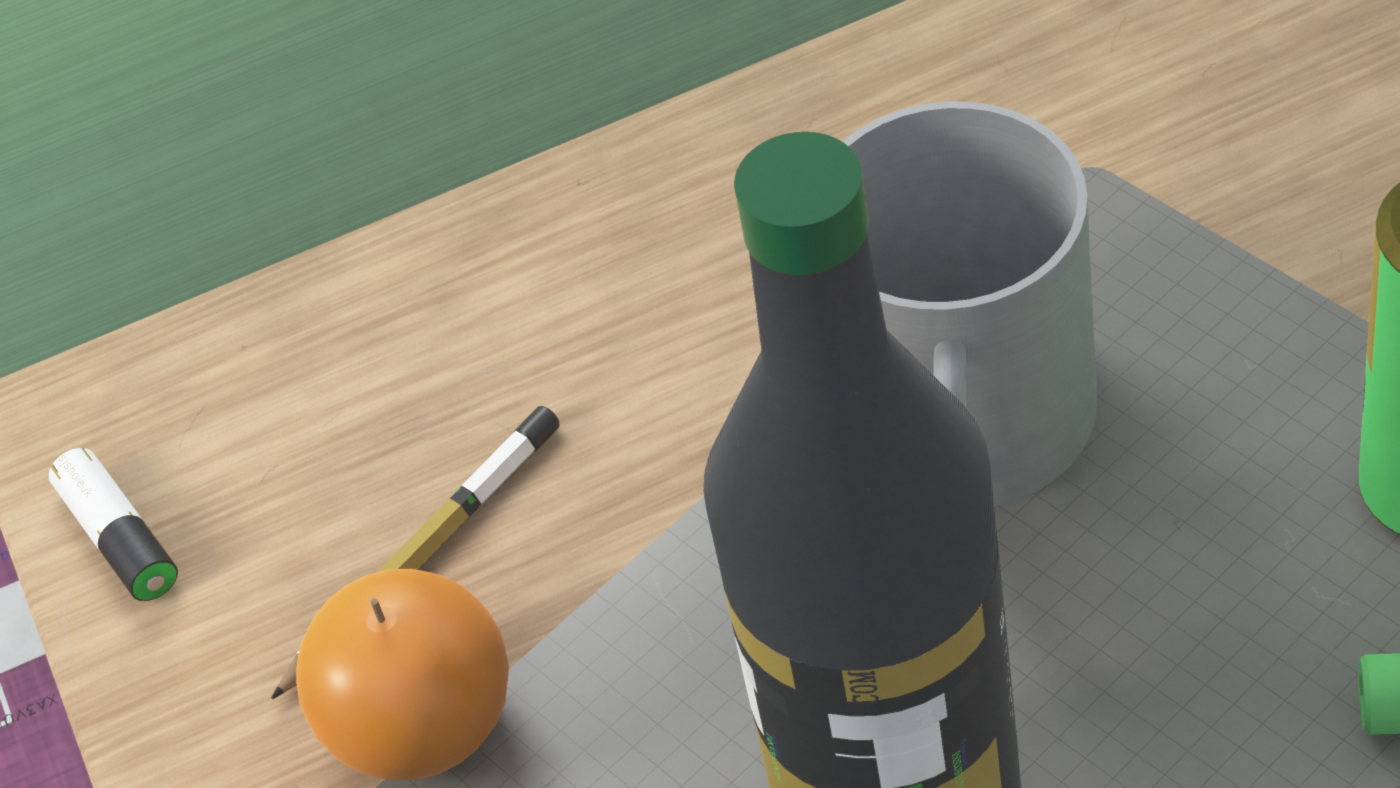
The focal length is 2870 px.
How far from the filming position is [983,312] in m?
0.895

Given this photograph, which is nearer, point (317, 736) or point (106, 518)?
point (317, 736)

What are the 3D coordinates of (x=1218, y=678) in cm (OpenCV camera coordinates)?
(16.6, 9.1, 91.9)

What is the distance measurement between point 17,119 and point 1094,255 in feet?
1.402

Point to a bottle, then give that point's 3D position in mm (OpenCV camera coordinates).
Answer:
(853,512), at (39, 30, 721)

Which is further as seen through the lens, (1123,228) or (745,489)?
(1123,228)

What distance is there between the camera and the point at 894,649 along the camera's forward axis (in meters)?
0.754

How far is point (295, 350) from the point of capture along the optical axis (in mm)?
1061

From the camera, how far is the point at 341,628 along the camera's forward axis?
90.3 centimetres

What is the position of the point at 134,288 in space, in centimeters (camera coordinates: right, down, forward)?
(-24.1, -4.5, 122.1)

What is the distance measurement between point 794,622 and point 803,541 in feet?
0.102

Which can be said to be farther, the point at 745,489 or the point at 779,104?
the point at 779,104

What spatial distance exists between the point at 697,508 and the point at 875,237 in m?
0.112

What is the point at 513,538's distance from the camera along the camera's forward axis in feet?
3.257

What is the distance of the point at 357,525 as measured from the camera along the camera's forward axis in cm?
100.6

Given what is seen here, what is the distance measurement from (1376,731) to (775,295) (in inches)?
12.13

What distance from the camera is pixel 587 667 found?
3.132ft

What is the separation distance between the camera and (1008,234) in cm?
98.8
